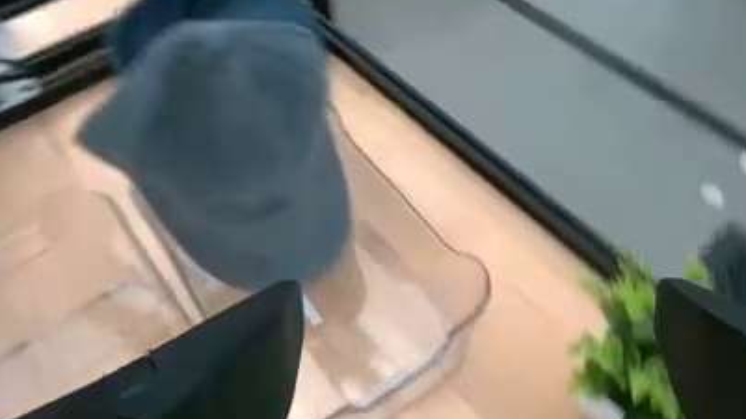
Input: Which way is the grey hat from the gripper, left or right?
Output: Left.
